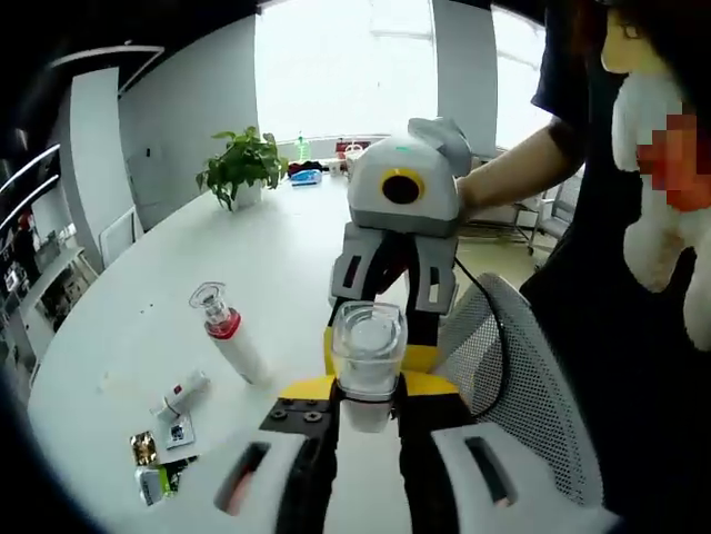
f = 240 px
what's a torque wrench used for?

it tightens bolts or nuts to a specific torque.

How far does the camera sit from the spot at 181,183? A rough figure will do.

2.20 meters

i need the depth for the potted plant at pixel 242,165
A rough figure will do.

0.74 meters

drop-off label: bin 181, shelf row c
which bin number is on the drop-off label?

bin 181

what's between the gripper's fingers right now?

a clear plastic cap-like piece

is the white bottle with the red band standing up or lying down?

it's standing upright on the table.

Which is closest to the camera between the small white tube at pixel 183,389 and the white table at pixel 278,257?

The small white tube

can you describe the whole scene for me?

it's a fisheye view of a bright office-like room with a long white table running toward big windows. there's a leafy plant, a red and white bottle and some small packets on the table, with a grey and yellow gripper device in the middle. a person in dark clothes is on the right, next to a grey mesh chair.

